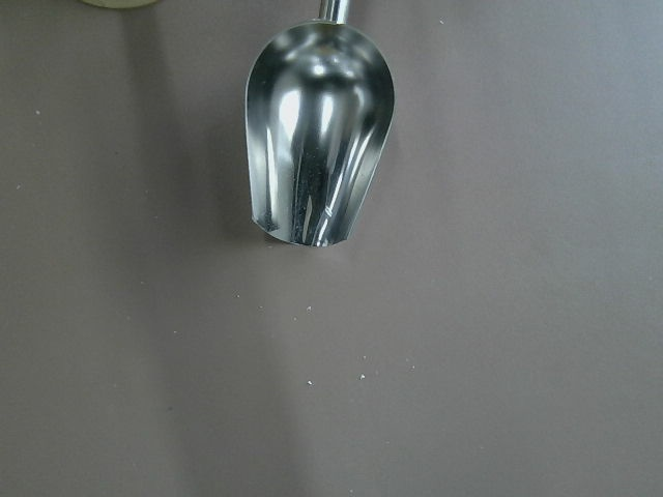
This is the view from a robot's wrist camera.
Looking through the camera, the surface at (61,428) is about 36.0 cm away.
Looking through the camera, the surface at (524,266) is about 35.1 cm away.
Looking through the camera, the surface at (491,87) is about 34.6 cm away.
Looking through the camera, the surface at (53,345) is about 35.8 cm away.
Looking through the camera, the surface at (431,175) is about 34.9 cm away.
Looking through the camera, the surface at (506,223) is about 35.0 cm away.
From the lens, the surface at (464,403) is about 35.6 cm away.
